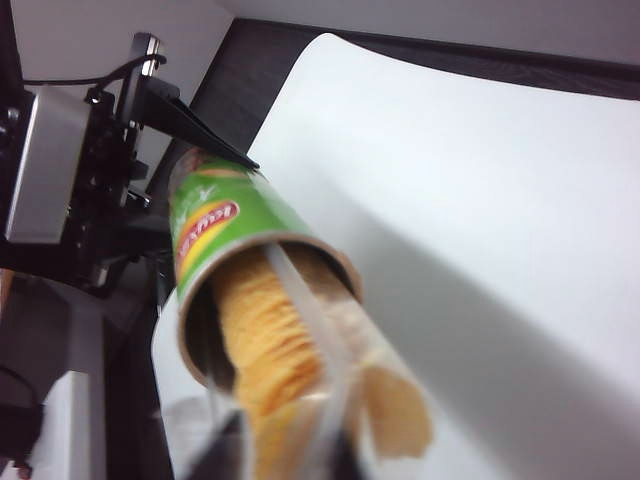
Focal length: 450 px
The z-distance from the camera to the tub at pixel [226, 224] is 18.1 centimeters.
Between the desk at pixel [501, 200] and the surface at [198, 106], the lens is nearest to the desk at pixel [501, 200].
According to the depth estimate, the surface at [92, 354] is 245.8 centimeters from the camera.
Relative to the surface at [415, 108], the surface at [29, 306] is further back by 206.5 centimeters.
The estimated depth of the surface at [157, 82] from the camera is 29.0 centimeters.
